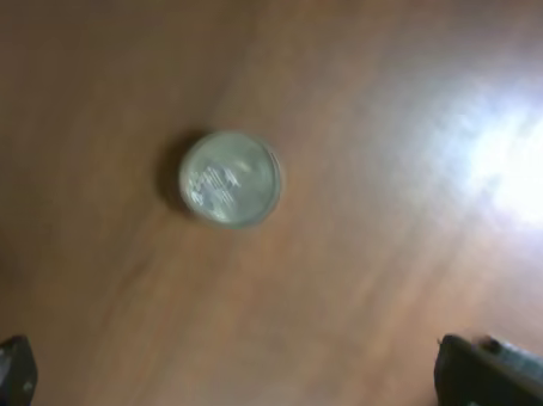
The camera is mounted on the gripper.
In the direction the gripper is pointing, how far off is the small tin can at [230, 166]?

Roughly 21.7 cm.

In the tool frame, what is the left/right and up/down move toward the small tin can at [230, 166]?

Left 0.8 cm and down 2.0 cm.

